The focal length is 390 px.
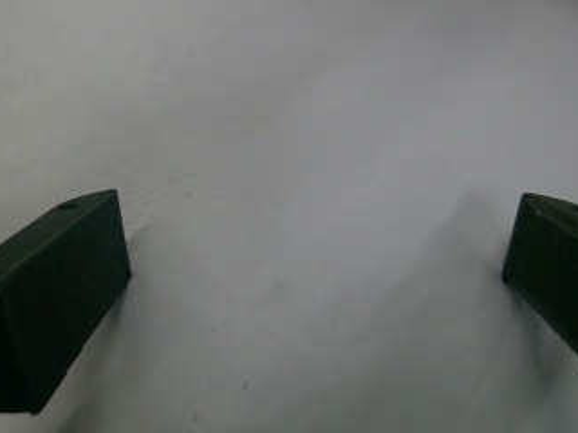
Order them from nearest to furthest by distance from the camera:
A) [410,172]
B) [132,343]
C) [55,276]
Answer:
1. [55,276]
2. [132,343]
3. [410,172]

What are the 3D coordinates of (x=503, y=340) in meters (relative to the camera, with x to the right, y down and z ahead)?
(0.050, 0.029, 0.091)

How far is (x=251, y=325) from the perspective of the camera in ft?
0.299

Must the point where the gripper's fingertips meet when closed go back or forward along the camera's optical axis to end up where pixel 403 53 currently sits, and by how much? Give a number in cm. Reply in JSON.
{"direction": "forward", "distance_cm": 2.0}

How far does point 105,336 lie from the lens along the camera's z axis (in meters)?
0.089

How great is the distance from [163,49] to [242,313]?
0.291 feet

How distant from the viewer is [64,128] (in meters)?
0.113

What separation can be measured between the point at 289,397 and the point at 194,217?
0.163ft

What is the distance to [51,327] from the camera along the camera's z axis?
6.3cm

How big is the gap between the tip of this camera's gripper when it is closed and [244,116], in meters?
0.032

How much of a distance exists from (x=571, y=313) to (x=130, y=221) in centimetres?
9.9

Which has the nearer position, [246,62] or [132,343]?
[132,343]

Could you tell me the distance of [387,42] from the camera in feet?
0.426

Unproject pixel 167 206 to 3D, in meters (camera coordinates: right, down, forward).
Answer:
(-0.032, -0.003, 0.103)

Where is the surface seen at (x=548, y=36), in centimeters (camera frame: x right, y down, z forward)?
(8.9, -6.2, 13.4)

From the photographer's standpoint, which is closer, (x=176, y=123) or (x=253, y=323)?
(x=253, y=323)

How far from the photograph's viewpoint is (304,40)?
12.9cm

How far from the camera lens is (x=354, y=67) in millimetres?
125

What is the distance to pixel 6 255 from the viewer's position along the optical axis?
59 mm

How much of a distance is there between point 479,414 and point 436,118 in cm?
8.0

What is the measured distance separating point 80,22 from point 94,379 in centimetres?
11.3

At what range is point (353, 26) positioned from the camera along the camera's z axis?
133mm

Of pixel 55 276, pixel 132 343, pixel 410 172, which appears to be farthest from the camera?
pixel 410 172

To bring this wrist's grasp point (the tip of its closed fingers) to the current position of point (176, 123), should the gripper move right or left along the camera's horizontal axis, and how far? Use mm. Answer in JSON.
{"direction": "left", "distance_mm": 38}

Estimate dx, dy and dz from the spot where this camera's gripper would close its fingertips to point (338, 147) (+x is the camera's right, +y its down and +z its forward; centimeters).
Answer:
(0.9, -1.5, 0.5)

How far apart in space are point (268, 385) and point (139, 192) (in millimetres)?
59

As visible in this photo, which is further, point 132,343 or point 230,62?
point 230,62
